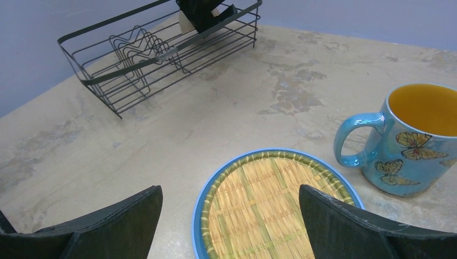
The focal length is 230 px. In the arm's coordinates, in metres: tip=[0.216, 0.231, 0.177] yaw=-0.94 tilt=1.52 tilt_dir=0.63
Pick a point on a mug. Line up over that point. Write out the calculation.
Mug: at (407, 156)
Where the gripper would land: below the image
Gap right in the image: about 0.177 m
Gap up in the image: about 0.073 m
Image right, in the arm's axes = (cos(yaw), sin(yaw)) = (cos(-0.94), sin(-0.94)) = (0.590, -0.808)
Image up, in the arm's axes = (-sin(yaw), cos(yaw)) = (0.808, 0.590)
Move = gap right * image right + gap up * image up = 0.177 * (0.590, -0.808) + 0.073 * (0.808, 0.590) = (0.163, -0.100) m
Target = tip + move = (0.216, 0.231) + (0.163, -0.100) = (0.379, 0.131) m
Distance to move = sqrt(0.163^2 + (-0.100)^2) = 0.191 m
Lined up before the move (within 0.02 m)? 0.191 >= 0.02, so no
